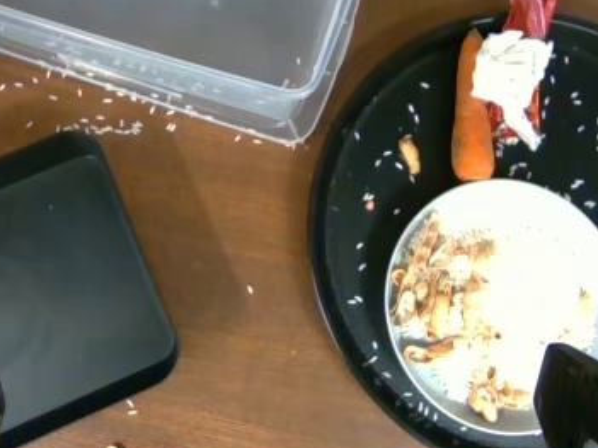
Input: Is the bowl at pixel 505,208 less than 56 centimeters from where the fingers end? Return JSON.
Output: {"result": true}
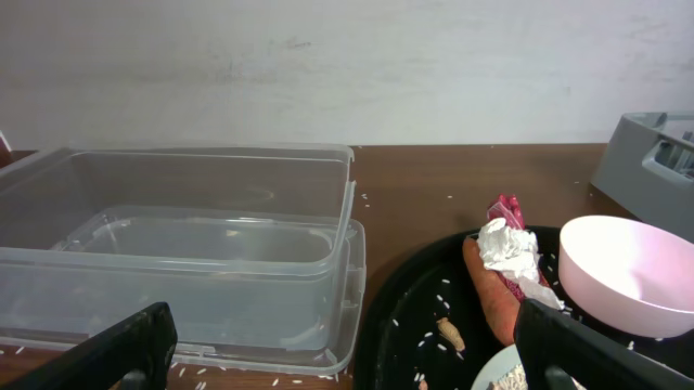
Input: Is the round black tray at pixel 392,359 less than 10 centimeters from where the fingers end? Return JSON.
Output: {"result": false}
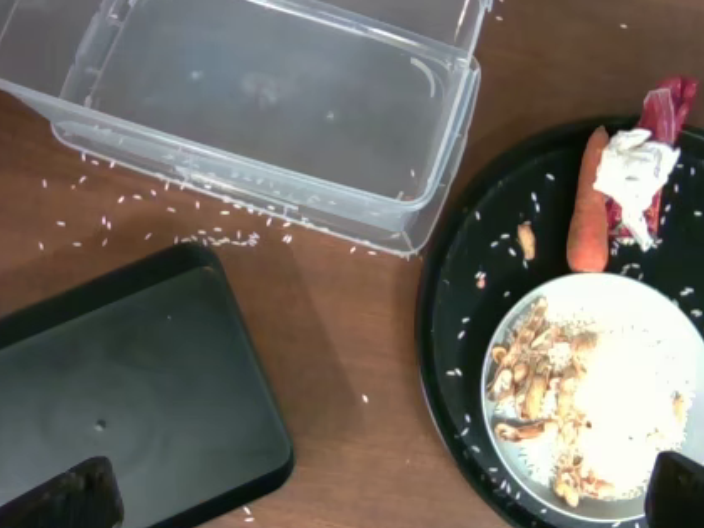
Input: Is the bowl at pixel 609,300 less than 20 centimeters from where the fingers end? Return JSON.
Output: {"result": false}
